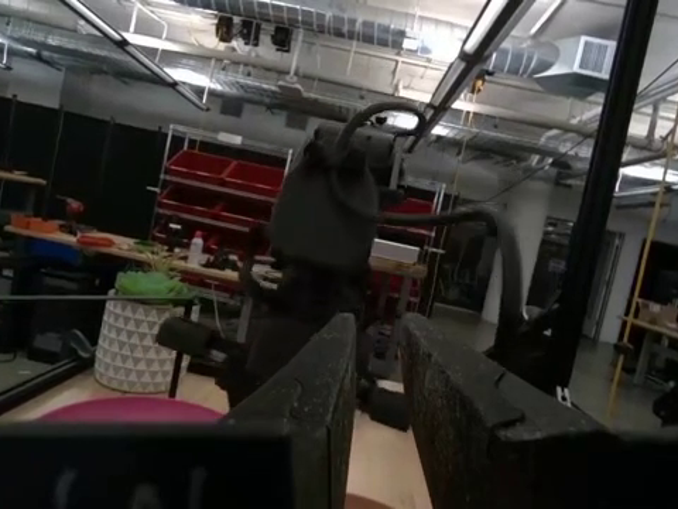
### From where this photo was taken, how far away is the point at (157, 77)?
Maybe 4.5 m.

### Between the point at (62, 218) and the point at (356, 224), what's closest to the camera?
The point at (356, 224), it seems.

### Relative to the camera, is the point at (632, 184) nearer than the point at (647, 89)?
no

### farther from camera: the point at (610, 297) or the point at (167, 178)?
The point at (610, 297), it's more distant.

### Measure the straight-line distance from the point at (647, 89) to the point at (62, 218).
~4.3 m

### distance the point at (610, 297) and the point at (632, 184)
They're about 1.1 m apart.

